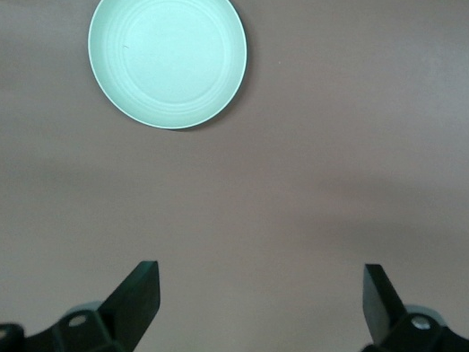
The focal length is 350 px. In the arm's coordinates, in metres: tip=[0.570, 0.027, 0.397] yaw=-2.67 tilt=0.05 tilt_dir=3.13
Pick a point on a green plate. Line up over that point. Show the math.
Green plate: at (169, 46)
Going straight down, the gripper lands at: (266, 146)
Error right in the image ≈ -0.143 m
Error up in the image ≈ 0.157 m
Image right, in the arm's axes = (cos(yaw), sin(yaw)) = (cos(-2.67), sin(-2.67)) = (-0.891, -0.454)
Image up, in the arm's axes = (-sin(yaw), cos(yaw)) = (0.454, -0.891)
Move = error right * image right + error up * image up = -0.143 * (-0.891, -0.454) + 0.157 * (0.454, -0.891) = (0.199, -0.075) m
Goal = tip + move = (0.570, 0.027) + (0.199, -0.075) = (0.769, -0.048) m
Distance to move = sqrt(0.199^2 + (-0.075)^2) = 0.213 m
Lined up to begin with (within 0.02 m)? 0.213 >= 0.02, so no
